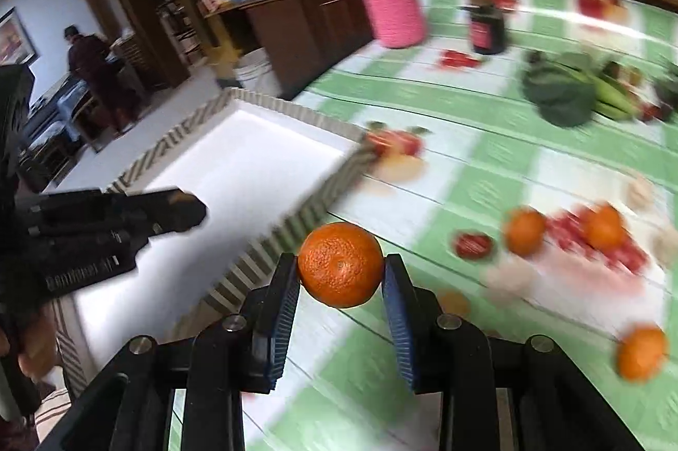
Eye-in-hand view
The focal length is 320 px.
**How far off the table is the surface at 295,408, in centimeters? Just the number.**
0.0

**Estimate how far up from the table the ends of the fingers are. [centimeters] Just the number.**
7.7

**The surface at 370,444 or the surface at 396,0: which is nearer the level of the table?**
surface at 370,444

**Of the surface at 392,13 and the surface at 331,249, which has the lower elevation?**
surface at 392,13

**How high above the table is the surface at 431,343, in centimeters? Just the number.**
10.6

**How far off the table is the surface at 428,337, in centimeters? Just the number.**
10.7

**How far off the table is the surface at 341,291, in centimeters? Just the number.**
8.7

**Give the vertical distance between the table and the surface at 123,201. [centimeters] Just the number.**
9.8

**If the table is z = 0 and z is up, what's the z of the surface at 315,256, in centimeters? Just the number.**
9.5

